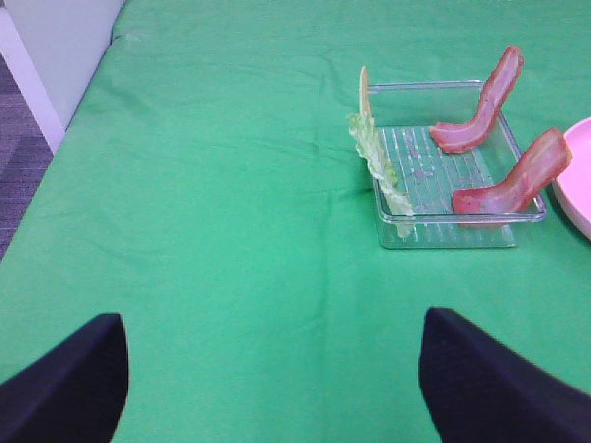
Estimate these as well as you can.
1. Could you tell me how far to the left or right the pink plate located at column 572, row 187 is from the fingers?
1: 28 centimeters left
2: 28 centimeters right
2
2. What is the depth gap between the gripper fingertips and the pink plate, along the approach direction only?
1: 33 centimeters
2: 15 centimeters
1
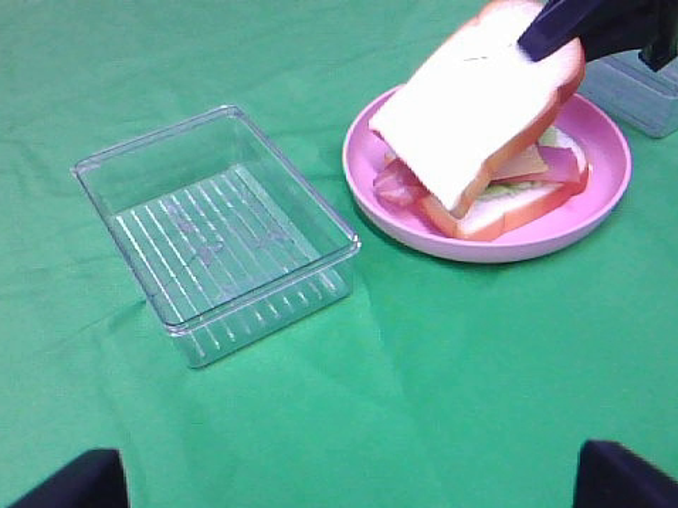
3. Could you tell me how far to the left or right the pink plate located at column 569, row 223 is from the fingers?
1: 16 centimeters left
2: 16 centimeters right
2
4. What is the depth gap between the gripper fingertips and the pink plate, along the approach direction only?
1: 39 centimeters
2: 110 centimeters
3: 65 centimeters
1
